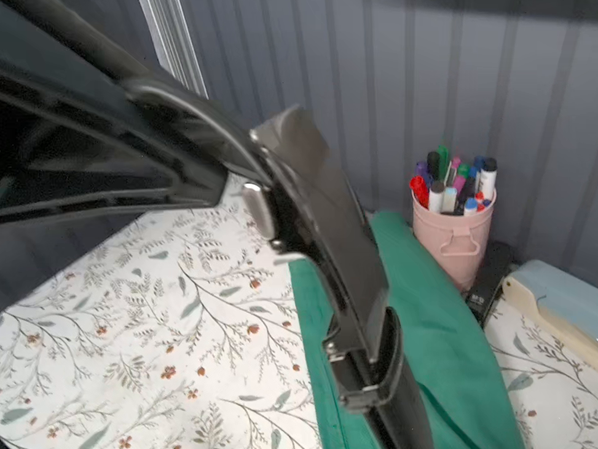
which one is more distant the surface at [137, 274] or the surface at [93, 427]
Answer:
surface at [137, 274]
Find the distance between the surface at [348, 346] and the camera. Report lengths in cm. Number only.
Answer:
12.3
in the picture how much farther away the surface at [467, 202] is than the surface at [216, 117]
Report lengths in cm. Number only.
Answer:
31.1
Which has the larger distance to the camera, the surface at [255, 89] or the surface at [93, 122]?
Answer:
surface at [255, 89]
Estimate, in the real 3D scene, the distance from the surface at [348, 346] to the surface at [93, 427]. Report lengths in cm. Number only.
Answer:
43.4
